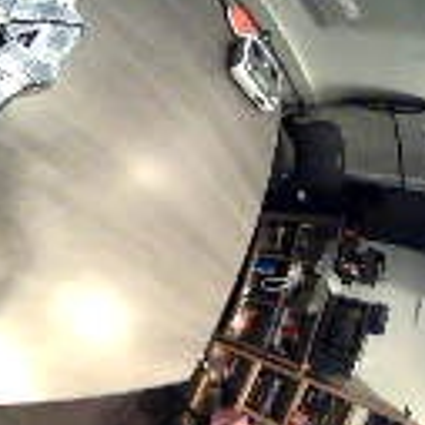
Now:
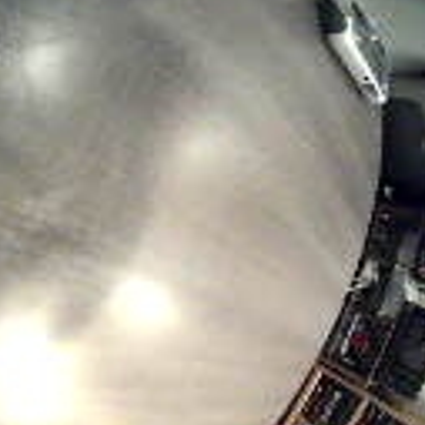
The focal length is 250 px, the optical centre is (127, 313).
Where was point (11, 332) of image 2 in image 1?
[55, 173]
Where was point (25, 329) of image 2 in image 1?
[61, 173]
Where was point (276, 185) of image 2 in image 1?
[186, 146]
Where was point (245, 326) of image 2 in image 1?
[174, 222]
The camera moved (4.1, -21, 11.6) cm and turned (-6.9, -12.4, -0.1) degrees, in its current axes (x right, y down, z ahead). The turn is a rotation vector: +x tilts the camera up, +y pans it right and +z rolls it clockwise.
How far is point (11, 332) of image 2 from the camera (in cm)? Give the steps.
Match in image 1: (55, 173)
Lens distortion: too large to triangulate
Depth by eye: about 14.2 cm
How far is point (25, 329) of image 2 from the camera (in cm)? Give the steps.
Match in image 1: (61, 173)
Lens distortion: too large to triangulate
Depth by eye: about 14.5 cm
